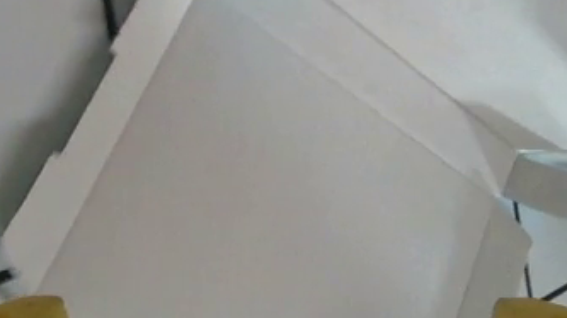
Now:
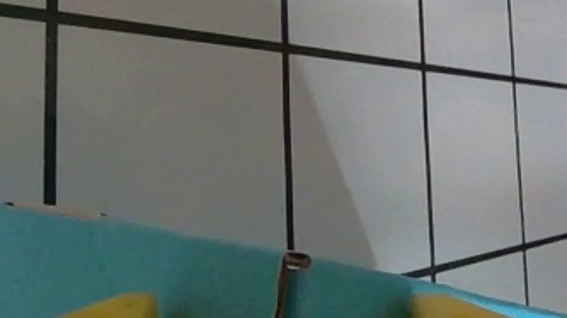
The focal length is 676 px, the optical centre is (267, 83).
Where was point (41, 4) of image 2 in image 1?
out of view
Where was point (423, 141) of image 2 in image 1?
hidden
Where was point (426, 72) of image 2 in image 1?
out of view
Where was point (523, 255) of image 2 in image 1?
out of view
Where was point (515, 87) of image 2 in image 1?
out of view
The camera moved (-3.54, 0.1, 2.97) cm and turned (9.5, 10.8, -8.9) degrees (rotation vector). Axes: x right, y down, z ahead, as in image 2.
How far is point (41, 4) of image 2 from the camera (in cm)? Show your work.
In image 1: out of view, so can't triangulate
Depth ≈ 19.8 cm
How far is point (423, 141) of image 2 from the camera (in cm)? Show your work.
In image 1: hidden, so can't triangulate
Depth ≈ 33.3 cm
